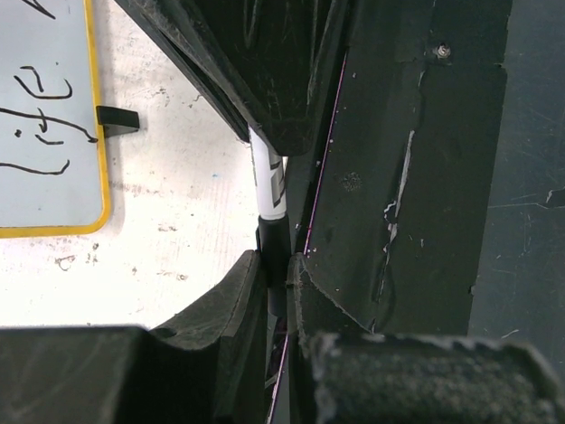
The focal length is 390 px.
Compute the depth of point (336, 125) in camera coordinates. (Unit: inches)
12.2
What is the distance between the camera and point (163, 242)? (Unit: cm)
29.5
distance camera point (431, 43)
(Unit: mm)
318
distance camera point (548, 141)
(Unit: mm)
311
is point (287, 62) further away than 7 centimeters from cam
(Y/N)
Y.
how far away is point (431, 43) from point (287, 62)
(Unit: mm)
262
